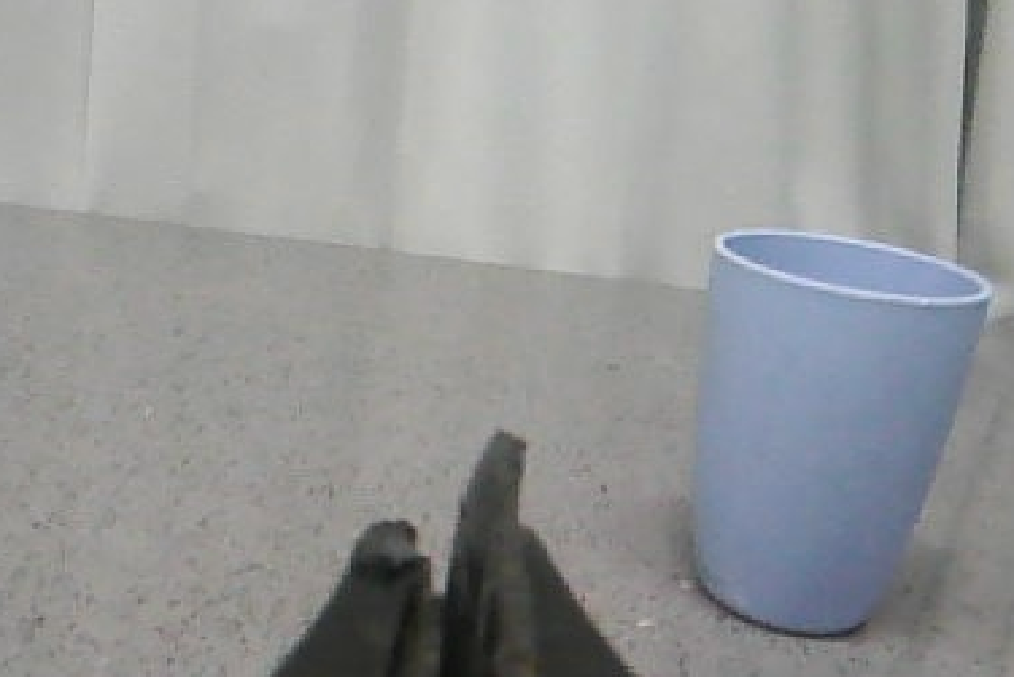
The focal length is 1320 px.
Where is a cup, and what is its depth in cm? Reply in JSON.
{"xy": [842, 338], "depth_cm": 35.2}
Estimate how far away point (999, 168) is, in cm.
78.2
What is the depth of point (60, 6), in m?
0.749
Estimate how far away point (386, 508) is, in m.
0.441
